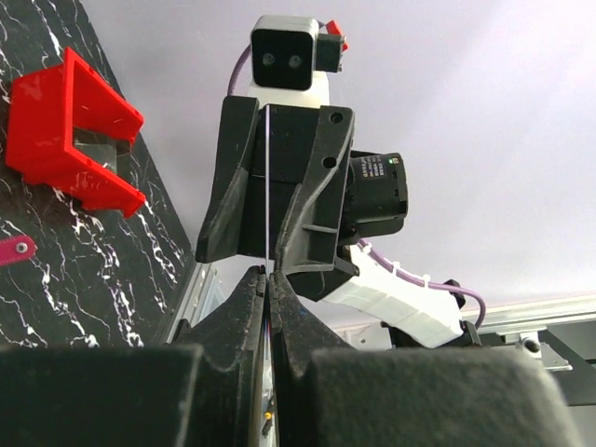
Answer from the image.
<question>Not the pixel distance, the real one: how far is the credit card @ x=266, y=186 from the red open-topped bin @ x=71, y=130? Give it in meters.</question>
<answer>0.234 m</answer>
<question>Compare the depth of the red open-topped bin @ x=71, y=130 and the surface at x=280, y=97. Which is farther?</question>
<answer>The red open-topped bin @ x=71, y=130</answer>
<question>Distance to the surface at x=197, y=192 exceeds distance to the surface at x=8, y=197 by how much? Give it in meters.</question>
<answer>0.376 m</answer>
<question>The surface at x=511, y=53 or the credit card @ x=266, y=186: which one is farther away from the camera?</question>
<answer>The surface at x=511, y=53</answer>
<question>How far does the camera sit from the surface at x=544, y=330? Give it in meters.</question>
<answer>0.920 m</answer>
